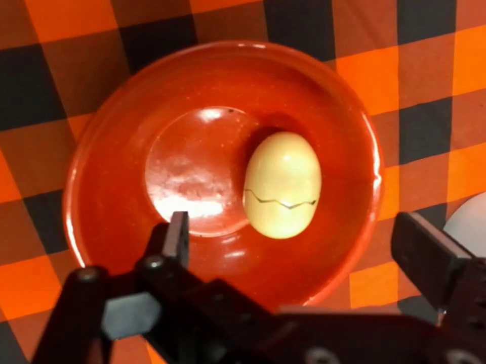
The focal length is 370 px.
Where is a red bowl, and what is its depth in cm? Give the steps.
Location: (112, 177)
Edge pixels: (84, 136), (378, 198)
Apparent size = √((378 − 84)² + (198 − 136)²) = 300 px
True size ≈ 15.6 cm
Depth = focal length × true size ÷ apparent size = 370 × 15.6 ÷ 300 = 19.2 cm
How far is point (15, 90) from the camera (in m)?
0.20
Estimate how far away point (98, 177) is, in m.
0.20
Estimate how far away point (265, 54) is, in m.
0.17
